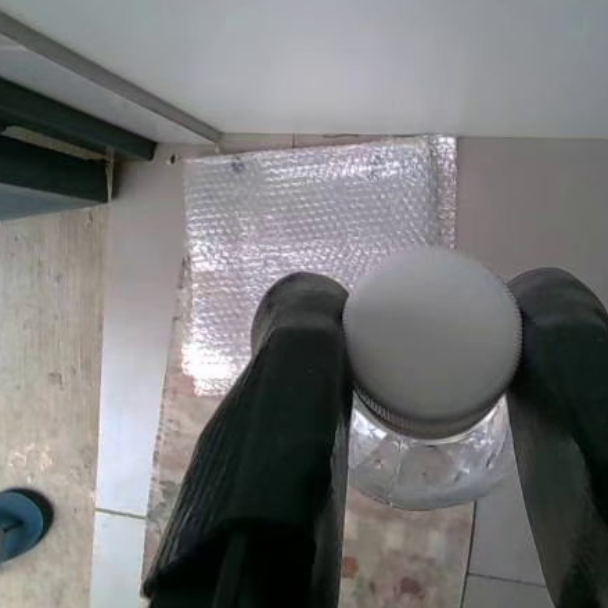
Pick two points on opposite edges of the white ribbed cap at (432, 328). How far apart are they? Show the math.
Physical span ≈ 2.8 cm
Endpoints: (415, 250), (455, 432)
Span in the image = √((455 − 415)² + (432 − 250)²) = 186 px
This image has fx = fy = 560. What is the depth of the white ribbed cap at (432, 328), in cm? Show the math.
Depth = focal length × physical span ÷ span in the image = 560 × 2.8 ÷ 186 = 8.4 cm
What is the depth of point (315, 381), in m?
0.066
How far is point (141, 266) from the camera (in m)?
0.709
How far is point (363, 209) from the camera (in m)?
0.639
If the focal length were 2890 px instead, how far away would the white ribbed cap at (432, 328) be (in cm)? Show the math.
Depth = focal length × physical span ÷ span in the image = 2890 × 2.8 ÷ 186 = 43.5 cm
